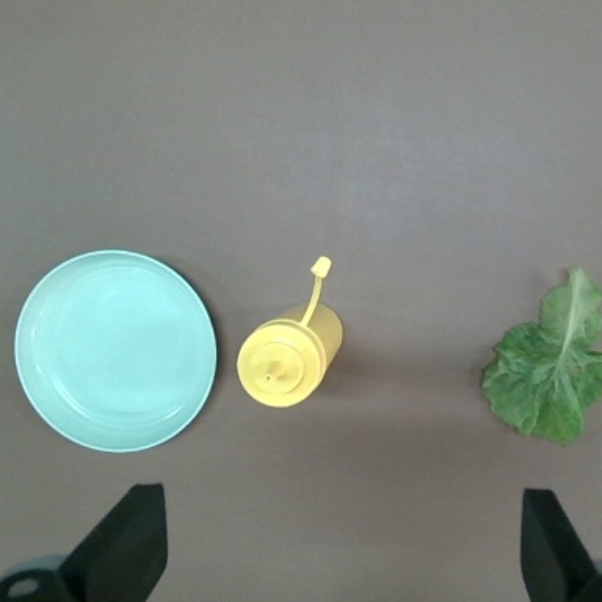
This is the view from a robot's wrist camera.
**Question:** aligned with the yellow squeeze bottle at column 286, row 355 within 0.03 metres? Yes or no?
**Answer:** No.

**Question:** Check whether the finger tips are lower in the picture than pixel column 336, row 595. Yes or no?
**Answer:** No.

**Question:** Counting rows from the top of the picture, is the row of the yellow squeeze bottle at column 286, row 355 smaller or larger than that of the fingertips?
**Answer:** The row number is smaller for the yellow squeeze bottle at column 286, row 355.

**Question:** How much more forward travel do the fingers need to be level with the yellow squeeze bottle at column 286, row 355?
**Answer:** 26.8 centimetres ahead.

